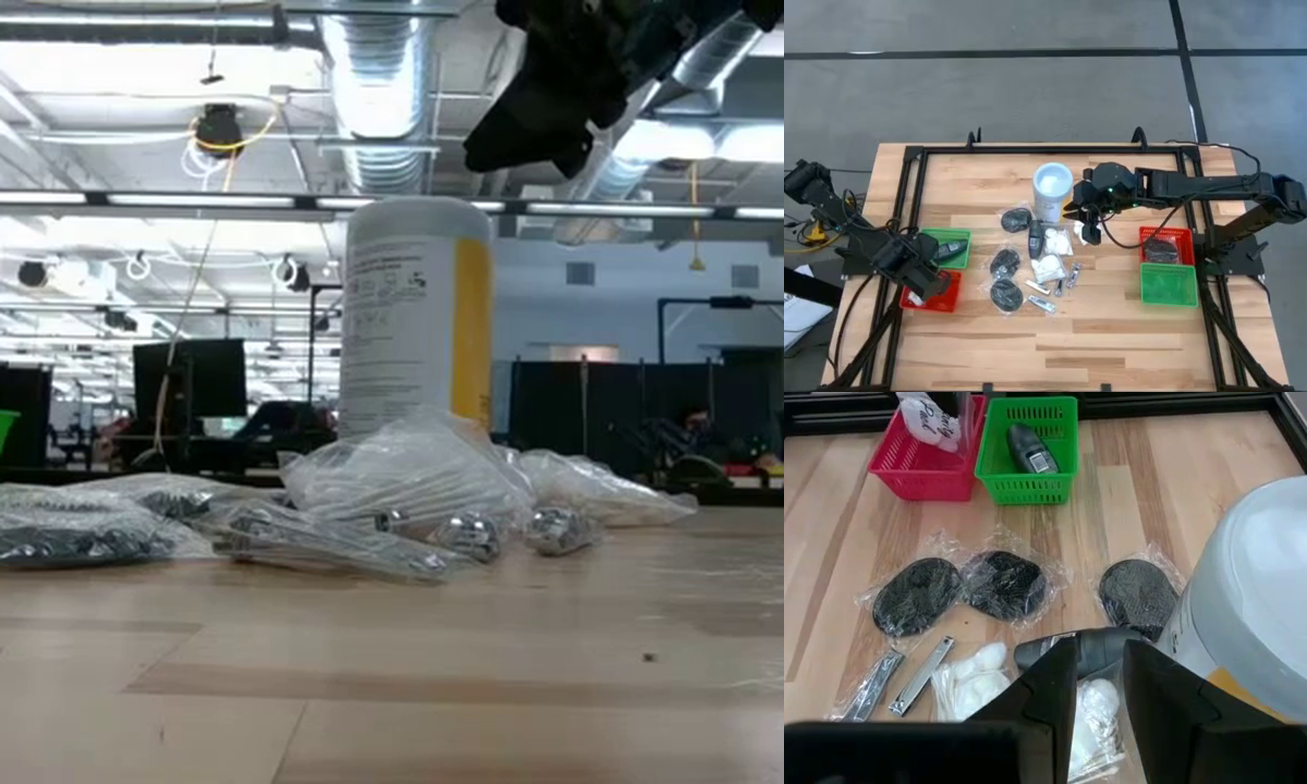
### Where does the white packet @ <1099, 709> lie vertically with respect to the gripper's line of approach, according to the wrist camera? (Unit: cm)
Down by 12.7 cm.

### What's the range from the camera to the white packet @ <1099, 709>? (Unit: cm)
27.3 cm.

